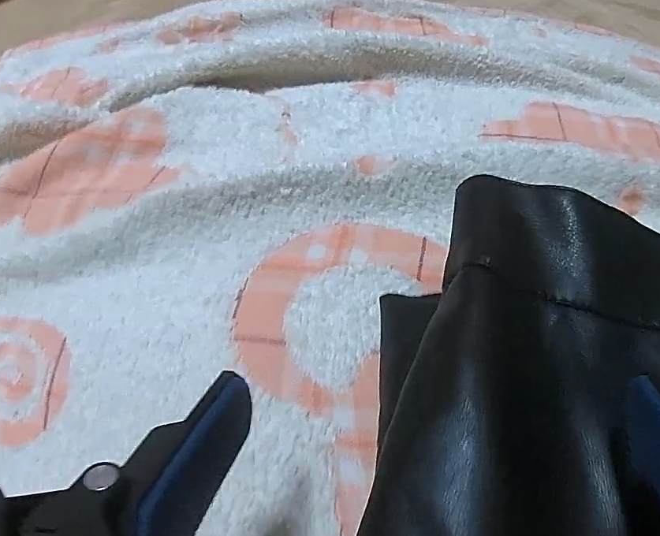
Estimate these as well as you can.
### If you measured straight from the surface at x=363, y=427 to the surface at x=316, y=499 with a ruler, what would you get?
Around 31 mm, point to point.

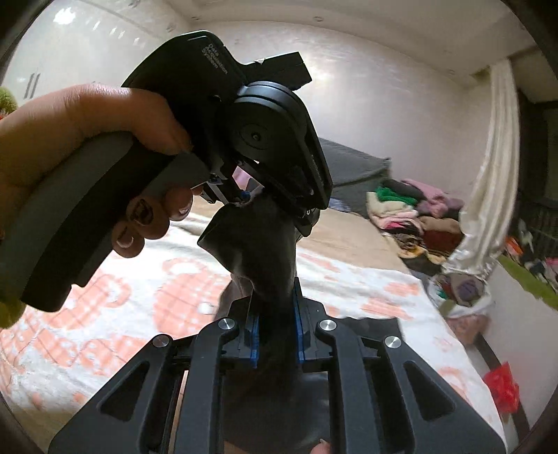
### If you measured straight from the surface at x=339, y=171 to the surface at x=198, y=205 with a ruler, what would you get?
Around 1441 mm, point to point.

